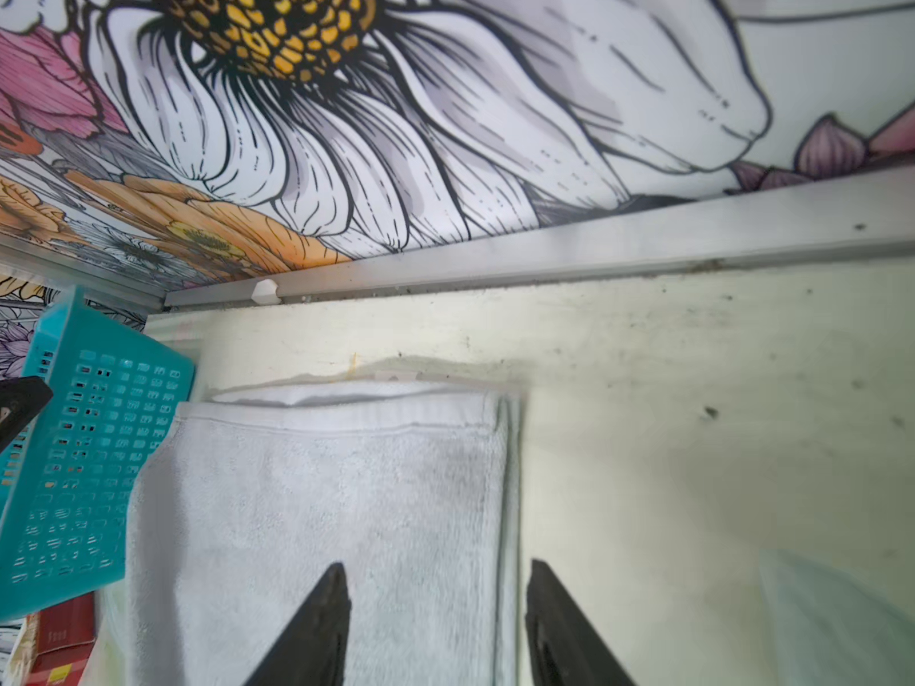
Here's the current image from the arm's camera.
(1) Which direction, left or right, would you tug the cloth at (x=289, y=479) to get it farther from the middle of the image?
Solution: left
(2) Suppose the picture is shown in a mirror. Does the blue basket at (x=49, y=518) then appear on the left?
Solution: no
